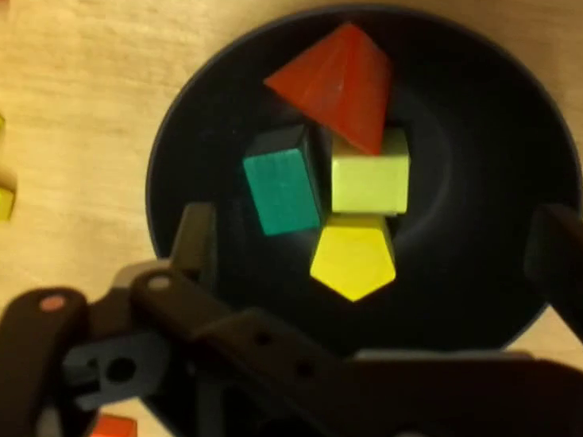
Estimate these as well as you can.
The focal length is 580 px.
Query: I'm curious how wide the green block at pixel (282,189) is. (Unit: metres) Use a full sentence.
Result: Edge to edge, the green block at pixel (282,189) spans 0.03 meters.
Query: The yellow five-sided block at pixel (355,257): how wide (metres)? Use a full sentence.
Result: For the yellow five-sided block at pixel (355,257), the width is 0.04 meters.
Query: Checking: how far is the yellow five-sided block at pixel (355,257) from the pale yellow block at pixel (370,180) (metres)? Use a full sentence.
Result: Measured in 3D, the distance from the yellow five-sided block at pixel (355,257) to the pale yellow block at pixel (370,180) is 0.04 meters.
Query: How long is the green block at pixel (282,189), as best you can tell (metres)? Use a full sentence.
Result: The estimated length of the green block at pixel (282,189) is 0.05 meters.
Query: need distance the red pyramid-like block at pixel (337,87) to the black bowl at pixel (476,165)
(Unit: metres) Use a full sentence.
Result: The segment joining the red pyramid-like block at pixel (337,87) and the black bowl has a length of 0.08 meters.
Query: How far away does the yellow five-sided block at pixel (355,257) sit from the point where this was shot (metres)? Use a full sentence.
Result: In this image, the depth of the yellow five-sided block at pixel (355,257) is roughly 0.26 meters.
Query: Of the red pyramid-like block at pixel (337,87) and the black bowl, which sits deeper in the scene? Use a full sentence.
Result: Seen from the camera, of the red pyramid-like block at pixel (337,87) and the black bowl the further one is the black bowl.
